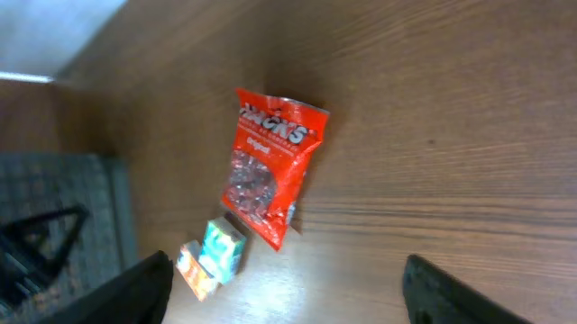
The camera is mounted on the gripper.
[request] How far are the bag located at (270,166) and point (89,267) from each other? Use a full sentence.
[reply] The 3D distance between the bag located at (270,166) and point (89,267) comes to 17.3 in.
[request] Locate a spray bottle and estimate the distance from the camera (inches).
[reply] I can't tell, because I don't see any spray bottle.
